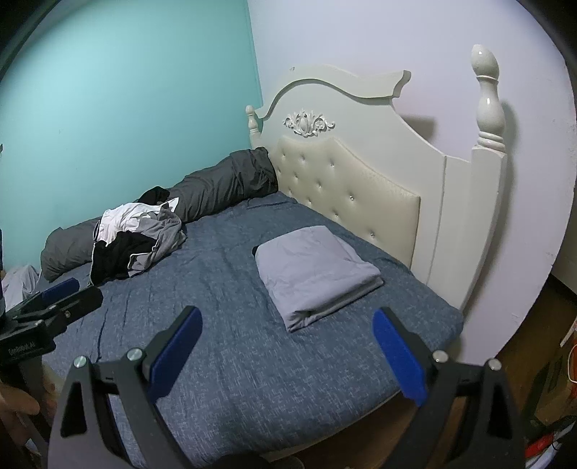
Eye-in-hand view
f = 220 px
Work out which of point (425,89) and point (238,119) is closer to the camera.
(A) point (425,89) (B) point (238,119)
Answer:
(A) point (425,89)
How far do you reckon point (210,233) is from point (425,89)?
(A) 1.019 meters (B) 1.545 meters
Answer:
(A) 1.019 meters
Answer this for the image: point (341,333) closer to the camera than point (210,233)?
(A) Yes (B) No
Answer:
(A) Yes
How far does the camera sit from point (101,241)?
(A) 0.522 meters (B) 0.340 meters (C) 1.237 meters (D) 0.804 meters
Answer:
(D) 0.804 meters
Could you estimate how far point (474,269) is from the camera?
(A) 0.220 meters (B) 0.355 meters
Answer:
(B) 0.355 meters
